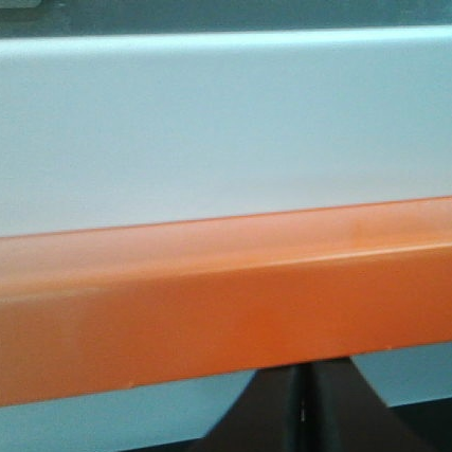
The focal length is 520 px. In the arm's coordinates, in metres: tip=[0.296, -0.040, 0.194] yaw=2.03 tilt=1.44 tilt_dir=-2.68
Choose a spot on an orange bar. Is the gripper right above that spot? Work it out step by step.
Orange bar: pixel (294, 307)
Where the gripper would land: (304, 361)
Offset right in the image ≈ -0.002 m
Offset up in the image ≈ -0.016 m (as if seen from straight overhead; perspective puts the point's pixel above the landing spot)
Image right, in the arm's axes = (cos(yaw), sin(yaw)) = (cos(2.03), sin(2.03)) = (-0.443, 0.896)
Image up, in the arm's axes = (-sin(yaw), cos(yaw)) = (-0.896, -0.443)
Move = offset right × image right + offset up × image up = -0.002 × (-0.443, 0.896) + (-0.016) × (-0.896, -0.443) = (0.015, 0.005) m
Goal = tip + move = (0.296, -0.040) + (0.015, 0.005) = (0.311, -0.035) m
Length of the move = √(0.015² + 0.005²) = 0.016 m
Lined up (within 0.02 m)? 0.016 < 0.02, so yes
